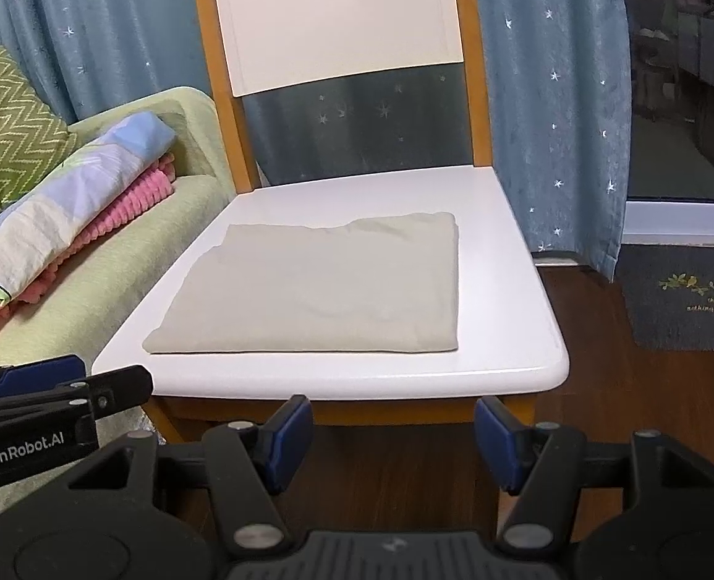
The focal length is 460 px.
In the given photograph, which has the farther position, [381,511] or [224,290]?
[381,511]

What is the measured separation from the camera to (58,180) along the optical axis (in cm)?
58.0

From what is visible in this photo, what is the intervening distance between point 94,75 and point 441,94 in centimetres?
84.4

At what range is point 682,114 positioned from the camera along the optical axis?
3.026 ft

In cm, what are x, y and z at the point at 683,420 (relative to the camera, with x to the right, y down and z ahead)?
(57.6, 23.1, 64.8)

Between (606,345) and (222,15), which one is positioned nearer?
(222,15)

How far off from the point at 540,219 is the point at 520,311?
78.4 cm

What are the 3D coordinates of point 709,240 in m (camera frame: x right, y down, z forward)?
(0.978, -0.149, 1.014)

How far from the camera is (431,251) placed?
384mm

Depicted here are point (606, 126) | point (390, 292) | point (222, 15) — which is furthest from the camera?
point (606, 126)

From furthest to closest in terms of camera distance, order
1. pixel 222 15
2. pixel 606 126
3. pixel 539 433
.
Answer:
pixel 606 126 > pixel 222 15 > pixel 539 433

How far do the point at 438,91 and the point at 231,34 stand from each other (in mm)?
421

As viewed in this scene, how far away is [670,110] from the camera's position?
92.6 centimetres

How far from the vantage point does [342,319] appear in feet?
1.117

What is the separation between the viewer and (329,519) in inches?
25.45

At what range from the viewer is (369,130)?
2.837ft

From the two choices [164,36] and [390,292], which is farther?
[164,36]

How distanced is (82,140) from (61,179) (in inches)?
12.55

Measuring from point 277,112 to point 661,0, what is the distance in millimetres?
955

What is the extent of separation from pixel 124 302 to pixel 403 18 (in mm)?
512

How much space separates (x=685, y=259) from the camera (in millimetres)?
995

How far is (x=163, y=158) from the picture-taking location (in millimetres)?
778

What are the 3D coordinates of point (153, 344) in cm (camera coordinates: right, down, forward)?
(-17.4, 4.4, 36.4)
